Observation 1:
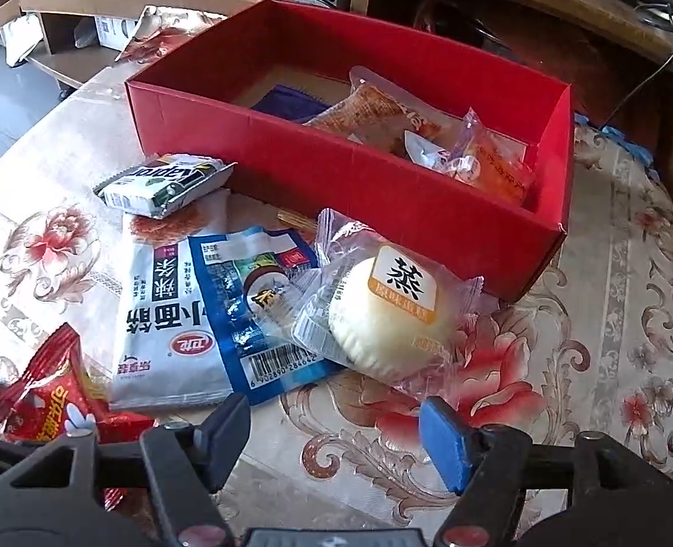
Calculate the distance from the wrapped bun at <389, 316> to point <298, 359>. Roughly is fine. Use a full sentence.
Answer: Going straight from the wrapped bun at <389, 316> to point <298, 359> covers 2 in.
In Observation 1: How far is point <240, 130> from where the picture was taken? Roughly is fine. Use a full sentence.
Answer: The distance from the camera to point <240, 130> comes out to 10 in.
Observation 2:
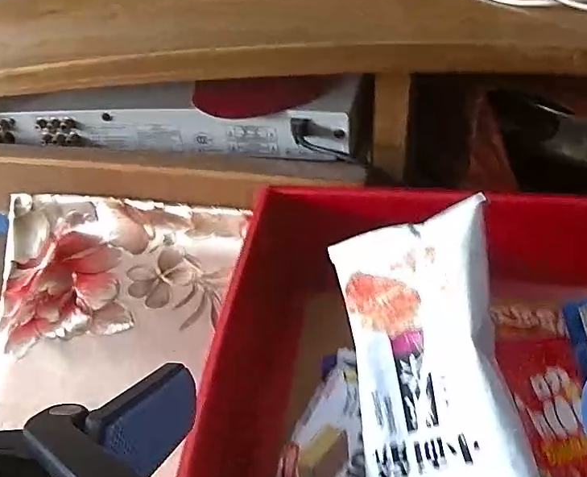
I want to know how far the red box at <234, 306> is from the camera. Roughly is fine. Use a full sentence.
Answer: The z-distance from the camera to the red box at <234, 306> is 10 in.
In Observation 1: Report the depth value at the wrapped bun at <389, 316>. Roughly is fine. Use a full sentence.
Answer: The distance between the lens and the wrapped bun at <389, 316> is 8 in.
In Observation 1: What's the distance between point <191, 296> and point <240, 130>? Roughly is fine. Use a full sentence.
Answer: The segment joining point <191, 296> and point <240, 130> has a length of 4 in.
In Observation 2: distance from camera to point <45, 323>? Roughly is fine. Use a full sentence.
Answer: Seen from the camera, point <45, 323> lies at a depth of 14 in.
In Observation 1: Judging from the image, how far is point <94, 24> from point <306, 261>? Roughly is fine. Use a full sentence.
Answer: distance from point <94, 24> to point <306, 261> is roughly 32 in
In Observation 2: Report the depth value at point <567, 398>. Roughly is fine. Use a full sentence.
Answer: Point <567, 398> has a depth from the camera of 9 in.
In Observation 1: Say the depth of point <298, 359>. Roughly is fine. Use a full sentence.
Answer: The scene depth at point <298, 359> is 9 in.
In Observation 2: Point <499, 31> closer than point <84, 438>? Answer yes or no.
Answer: no
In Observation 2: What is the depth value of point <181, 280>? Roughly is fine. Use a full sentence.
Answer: Relative to the camera, point <181, 280> sits at a depth of 14 in.
